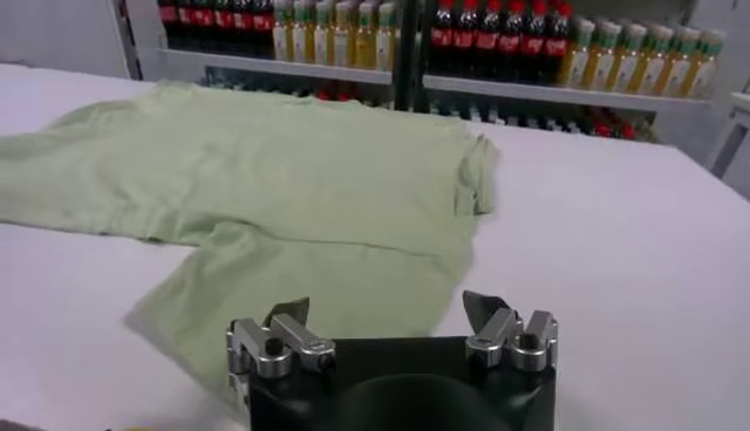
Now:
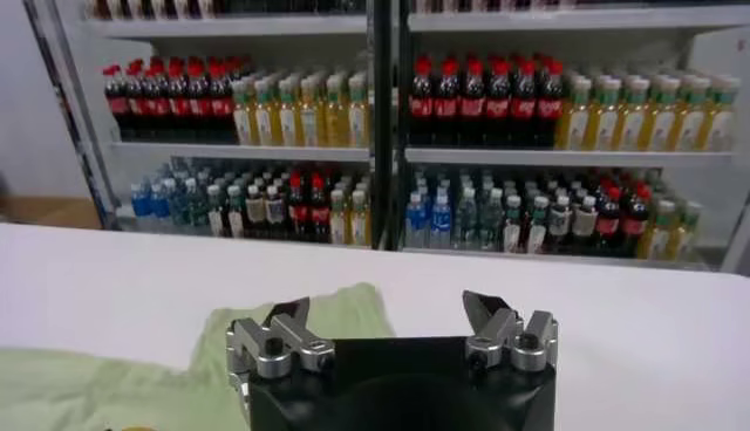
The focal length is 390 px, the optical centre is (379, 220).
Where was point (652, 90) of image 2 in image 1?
[648, 38]
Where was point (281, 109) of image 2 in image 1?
[316, 29]
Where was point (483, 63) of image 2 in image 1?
[500, 1]
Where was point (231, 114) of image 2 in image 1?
[270, 30]
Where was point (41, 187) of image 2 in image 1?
hidden
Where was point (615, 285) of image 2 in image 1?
[571, 142]
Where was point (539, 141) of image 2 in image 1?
[542, 77]
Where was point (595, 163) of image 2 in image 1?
[591, 102]
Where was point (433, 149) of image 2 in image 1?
[448, 77]
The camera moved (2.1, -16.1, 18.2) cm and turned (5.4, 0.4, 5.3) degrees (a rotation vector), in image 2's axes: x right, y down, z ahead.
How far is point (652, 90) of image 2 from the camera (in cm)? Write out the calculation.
Match in image 1: (648, 38)
Lens distortion: small
Corrected for the turn = (648, 38) rotated by (-5.4, -0.4, -5.3) degrees = (618, 59)
Shift in x = 618 − 652 = -34 px
Pixels from centre = 618 − 379 = 239 px
Depth = (focal length × move right − pixels from centre × move ahead) / shift = (390 × 2.1 − 239 × 18.2) / (-34) = (819 − 4349.8) / (-34) = -3530.8 / (-34) = 103.8 cm
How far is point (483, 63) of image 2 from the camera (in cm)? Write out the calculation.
Match in image 1: (500, 1)
Lens distortion: small
Corrected for the turn = (500, 1) rotated by (-5.4, -0.4, -5.3) degrees = (473, 38)
Shift in y = 38 − 63 = -25 px
Pixels from centre = 38 − 220 = -182 px
Depth = (focal length × move down − pixels from centre × move ahead) / shift = (390 × (-16.1) − (-182) × 18.2) / (-25) = (-6279 − (-3312.4)) / (-25) = -2966.6 / (-25) = 118.7 cm
